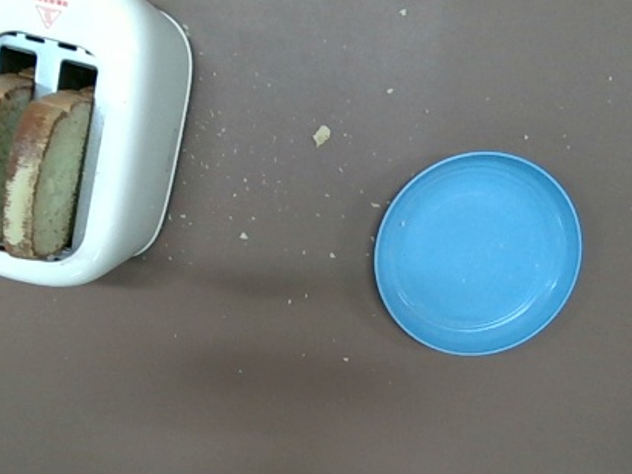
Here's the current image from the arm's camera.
Of the spot at [487, 108] and the toaster at [132, 115], the one in front from the camera's view is the toaster at [132, 115].
The vector from the blue plate at [477, 253] to the spot at [595, 132] has a length of 158 mm.
From the look of it, the spot at [457, 160] is 556 mm from the camera.
Measured from the camera, the bread slices at [14, 169] are 339 mm away.
In camera coordinates, the spot at [36, 431] has a depth of 613 mm.
From the look of it, the spot at [470, 364] is 613 mm from the camera.
